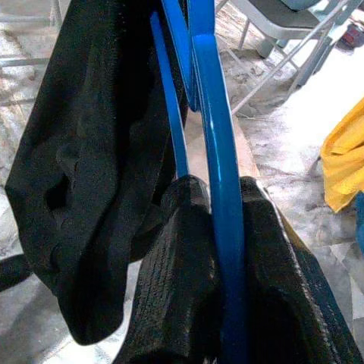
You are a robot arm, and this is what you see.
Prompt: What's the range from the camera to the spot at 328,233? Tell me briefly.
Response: Maybe 105.5 cm.

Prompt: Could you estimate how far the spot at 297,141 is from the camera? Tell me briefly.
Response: About 127.4 cm.

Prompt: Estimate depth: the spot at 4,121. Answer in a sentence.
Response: It's about 95.6 cm away.

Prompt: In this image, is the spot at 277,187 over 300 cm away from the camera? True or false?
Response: false

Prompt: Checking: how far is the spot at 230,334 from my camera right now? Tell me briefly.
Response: Close to 6.1 cm.

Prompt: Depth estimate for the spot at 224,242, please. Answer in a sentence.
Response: The spot at 224,242 sits about 6.2 cm away.

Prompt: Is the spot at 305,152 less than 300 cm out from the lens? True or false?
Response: true

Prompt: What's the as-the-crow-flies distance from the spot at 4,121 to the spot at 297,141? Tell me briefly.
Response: Looks like 108.6 cm.

